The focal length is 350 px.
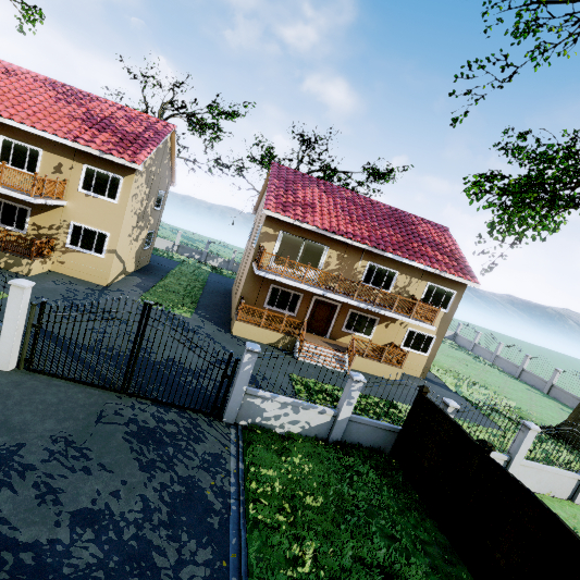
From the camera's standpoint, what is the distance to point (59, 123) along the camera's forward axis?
1692 centimetres

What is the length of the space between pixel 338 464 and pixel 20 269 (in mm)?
16639

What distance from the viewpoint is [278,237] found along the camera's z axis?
1956 cm

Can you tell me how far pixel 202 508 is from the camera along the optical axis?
23.0 feet

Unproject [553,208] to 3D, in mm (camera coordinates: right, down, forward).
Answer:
(14071, -4357, 19771)

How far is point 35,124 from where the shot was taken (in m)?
16.0

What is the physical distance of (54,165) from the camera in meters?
17.0

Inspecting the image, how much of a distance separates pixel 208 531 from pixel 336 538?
9.08 feet

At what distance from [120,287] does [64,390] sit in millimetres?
11248

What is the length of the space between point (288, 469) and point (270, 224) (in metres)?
13.3

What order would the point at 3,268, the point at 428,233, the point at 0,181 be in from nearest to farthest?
the point at 0,181, the point at 3,268, the point at 428,233

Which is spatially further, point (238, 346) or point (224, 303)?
point (224, 303)

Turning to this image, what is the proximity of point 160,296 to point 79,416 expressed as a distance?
12.5m

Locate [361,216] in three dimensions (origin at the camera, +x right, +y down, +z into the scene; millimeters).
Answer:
(4389, -4559, 22001)

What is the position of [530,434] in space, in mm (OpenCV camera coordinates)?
(7985, 4843, 12071)

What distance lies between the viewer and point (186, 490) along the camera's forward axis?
287 inches

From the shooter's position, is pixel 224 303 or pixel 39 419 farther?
pixel 224 303

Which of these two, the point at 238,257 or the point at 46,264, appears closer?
the point at 46,264

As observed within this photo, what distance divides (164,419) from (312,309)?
1267 cm

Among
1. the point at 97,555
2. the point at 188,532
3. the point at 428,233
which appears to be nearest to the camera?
the point at 97,555

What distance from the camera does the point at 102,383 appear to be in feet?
32.6

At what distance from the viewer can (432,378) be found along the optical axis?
2390 cm

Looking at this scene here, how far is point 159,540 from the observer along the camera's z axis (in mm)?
6003
